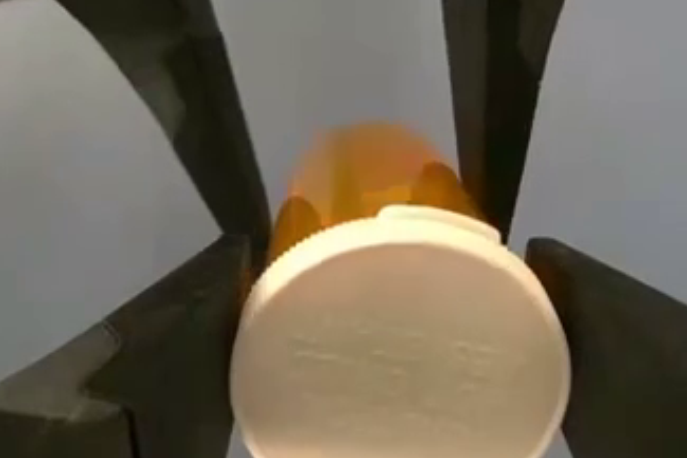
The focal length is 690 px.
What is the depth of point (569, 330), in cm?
8.9
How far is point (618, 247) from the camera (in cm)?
26.5
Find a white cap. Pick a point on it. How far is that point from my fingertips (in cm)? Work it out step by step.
Where the fingertips would meet: pixel (391, 267), depth ≈ 11.0 cm
White cap: pixel (400, 364), depth ≈ 8.8 cm
Forward = object depth - fingertip depth = 8.8 - 11.0 = -2.2 cm
Right of the fingertips ≈ -0.1 cm
Down from the fingertips ≈ 0.9 cm
Distance = √(forward² + right² + down²) = √((-2.2)² + (-0.1)² + 0.9²) = 2.4 cm
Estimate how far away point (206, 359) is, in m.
0.08
